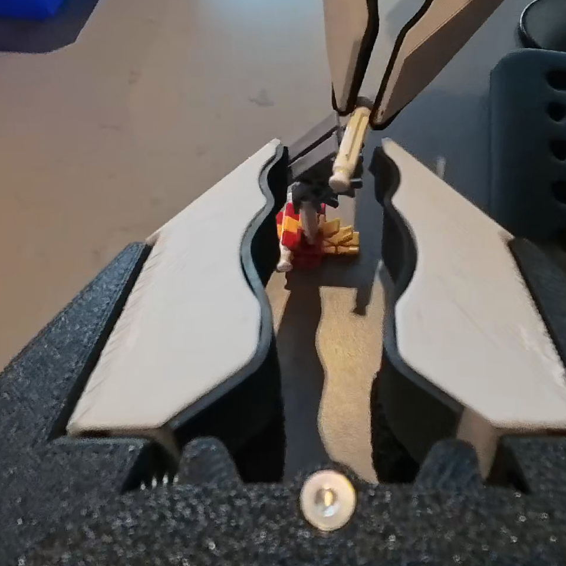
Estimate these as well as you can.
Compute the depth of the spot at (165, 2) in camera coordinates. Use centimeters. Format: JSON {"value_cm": 27.3}
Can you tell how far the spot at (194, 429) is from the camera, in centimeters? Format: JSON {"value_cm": 7.0}
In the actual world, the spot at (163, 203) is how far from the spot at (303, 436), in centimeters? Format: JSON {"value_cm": 11.7}
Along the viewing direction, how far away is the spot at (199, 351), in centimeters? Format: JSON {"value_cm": 7.7}
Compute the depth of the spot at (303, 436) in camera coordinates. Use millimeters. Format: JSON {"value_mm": 178}
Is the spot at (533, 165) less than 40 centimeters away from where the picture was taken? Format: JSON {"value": true}
